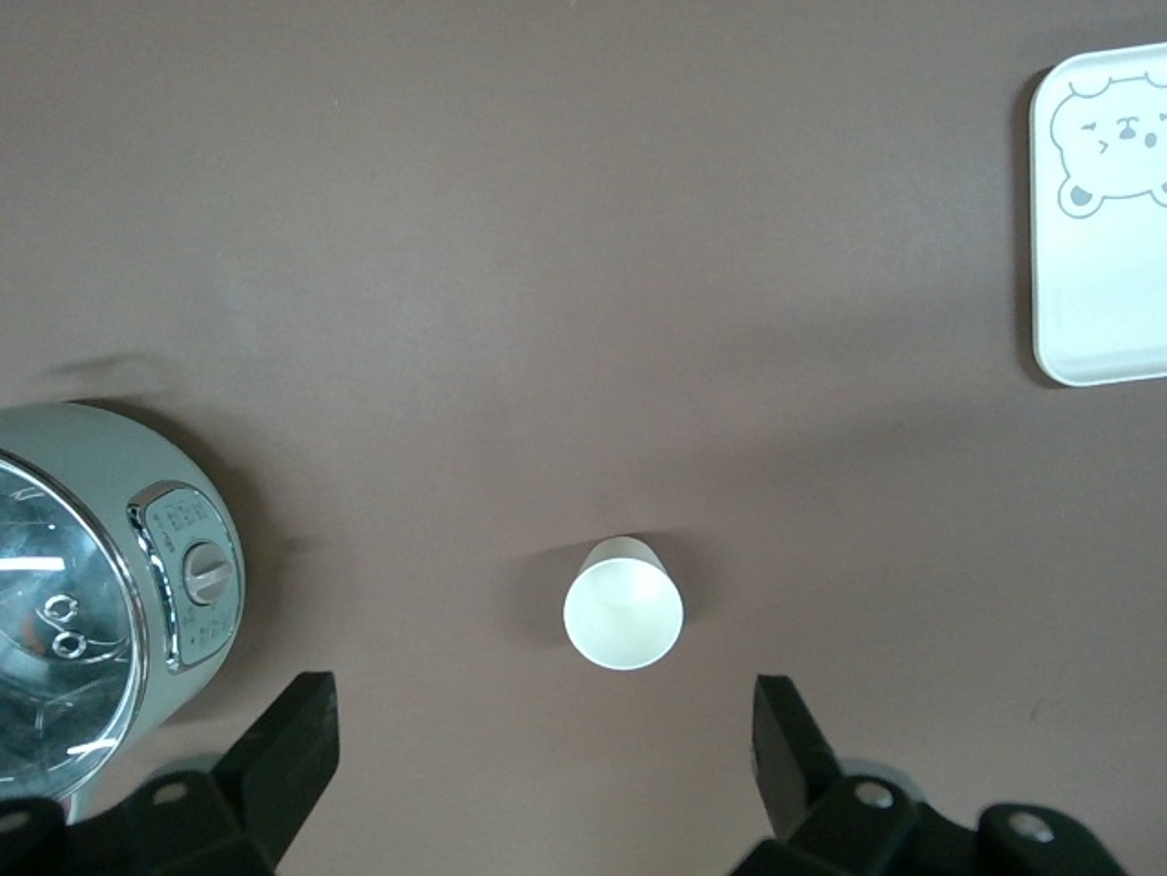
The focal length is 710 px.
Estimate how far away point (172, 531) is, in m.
0.44
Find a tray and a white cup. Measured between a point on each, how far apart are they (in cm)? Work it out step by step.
Tray: at (1100, 104), depth ≈ 47.6 cm
White cup: at (613, 630), depth ≈ 46.8 cm
Offset in the image plane ≈ 48.4 cm
Depth offset = 47.6 - 46.8 = 0.8 cm
Distance = √(offset in the image plane² + depth offset²) = √(48.4² + 0.8²) = 48.4 cm
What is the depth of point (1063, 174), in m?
0.48
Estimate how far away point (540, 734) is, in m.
0.56
